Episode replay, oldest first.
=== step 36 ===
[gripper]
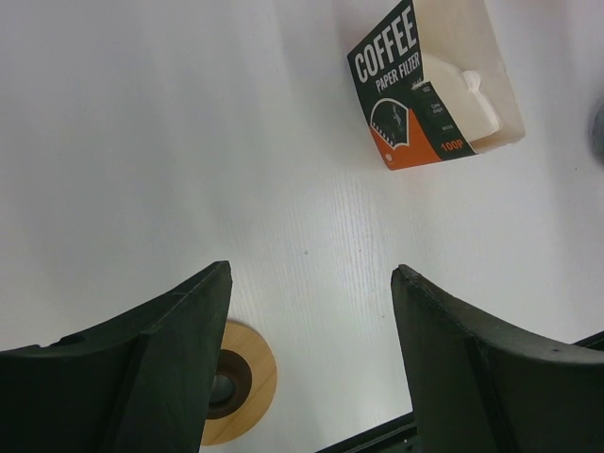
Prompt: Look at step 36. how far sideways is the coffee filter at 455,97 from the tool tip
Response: 4.9in right or so.

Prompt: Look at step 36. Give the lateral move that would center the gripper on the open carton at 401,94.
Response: 3.1in right to line up with the open carton at 401,94.

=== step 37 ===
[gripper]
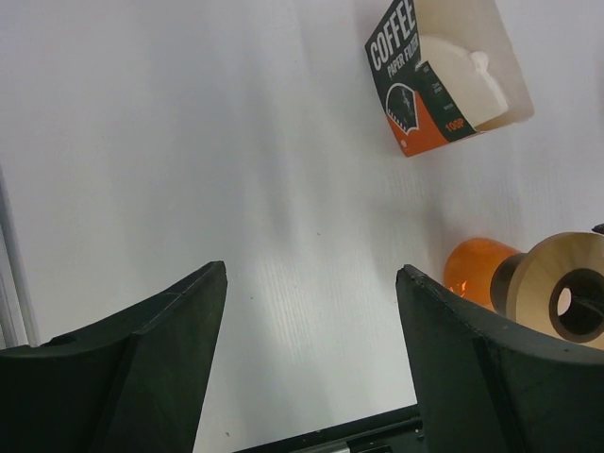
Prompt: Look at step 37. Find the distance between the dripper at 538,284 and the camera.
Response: The camera is 11.4in from the dripper at 538,284.

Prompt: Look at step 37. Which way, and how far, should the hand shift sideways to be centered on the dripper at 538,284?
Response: Maybe 7.1in right.

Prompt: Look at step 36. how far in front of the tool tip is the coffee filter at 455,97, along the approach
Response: About 8.1in.

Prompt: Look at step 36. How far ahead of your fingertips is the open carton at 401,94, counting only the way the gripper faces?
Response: It's 8.2in.

